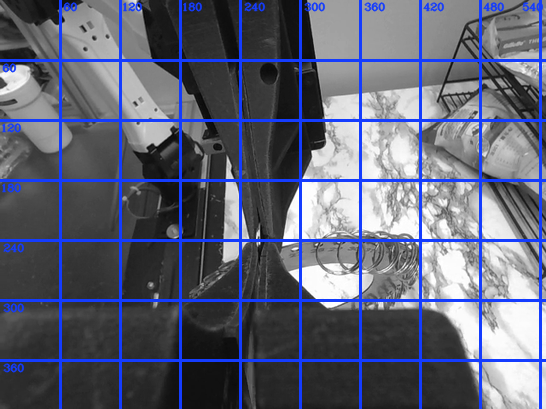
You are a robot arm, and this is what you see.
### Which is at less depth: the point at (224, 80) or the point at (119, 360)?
point at (119, 360)

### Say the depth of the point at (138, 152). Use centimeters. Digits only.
52.0

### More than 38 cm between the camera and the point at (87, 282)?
yes

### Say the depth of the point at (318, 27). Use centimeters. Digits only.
68.5

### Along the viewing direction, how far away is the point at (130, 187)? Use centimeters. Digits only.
66.8

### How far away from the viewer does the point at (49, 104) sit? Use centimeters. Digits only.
70.5

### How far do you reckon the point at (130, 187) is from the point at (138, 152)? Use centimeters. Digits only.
17.4

